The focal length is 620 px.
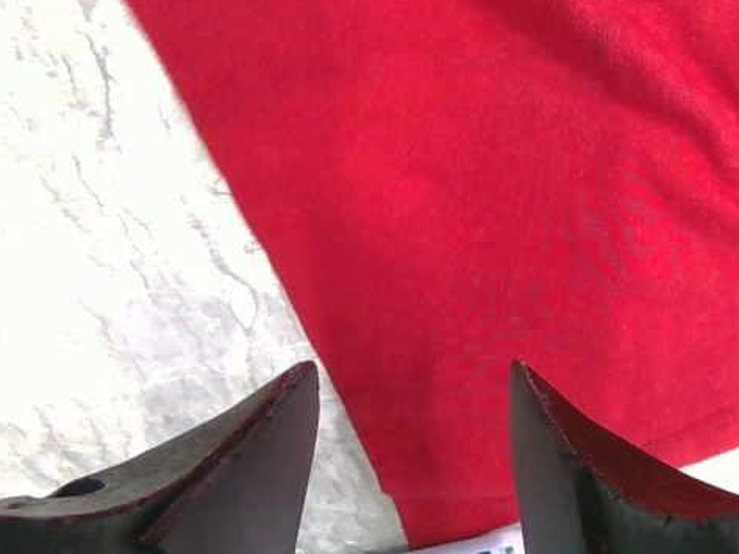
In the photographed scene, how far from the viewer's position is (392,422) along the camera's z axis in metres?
0.244

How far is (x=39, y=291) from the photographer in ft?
0.668

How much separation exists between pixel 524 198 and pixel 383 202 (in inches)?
1.83

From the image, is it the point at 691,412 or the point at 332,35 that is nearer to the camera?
the point at 332,35

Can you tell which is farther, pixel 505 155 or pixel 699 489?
pixel 505 155

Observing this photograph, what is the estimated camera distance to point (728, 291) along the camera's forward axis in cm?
22.7

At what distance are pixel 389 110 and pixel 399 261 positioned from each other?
51mm

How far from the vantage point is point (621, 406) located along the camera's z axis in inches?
9.89

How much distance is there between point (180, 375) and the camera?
224 millimetres

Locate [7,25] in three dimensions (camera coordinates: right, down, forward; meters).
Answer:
(-0.091, -0.063, 0.167)

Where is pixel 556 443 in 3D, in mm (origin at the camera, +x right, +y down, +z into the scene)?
(28, 25, 90)

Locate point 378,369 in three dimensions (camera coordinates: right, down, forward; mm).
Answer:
(4, 34, 229)

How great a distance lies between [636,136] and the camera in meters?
0.192

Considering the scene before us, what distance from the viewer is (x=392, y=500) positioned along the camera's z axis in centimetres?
26.7

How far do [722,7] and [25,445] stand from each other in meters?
0.276

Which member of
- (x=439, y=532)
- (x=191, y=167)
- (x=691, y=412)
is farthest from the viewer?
(x=439, y=532)

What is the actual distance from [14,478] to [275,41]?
19.0 cm

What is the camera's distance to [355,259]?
0.206m

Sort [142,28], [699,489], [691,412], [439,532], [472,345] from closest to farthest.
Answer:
[699,489] < [142,28] < [472,345] < [691,412] < [439,532]

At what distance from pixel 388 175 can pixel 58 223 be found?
3.92 inches

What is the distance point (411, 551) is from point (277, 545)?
195 mm

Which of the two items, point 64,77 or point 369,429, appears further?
point 369,429

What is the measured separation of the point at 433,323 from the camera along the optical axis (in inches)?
8.70
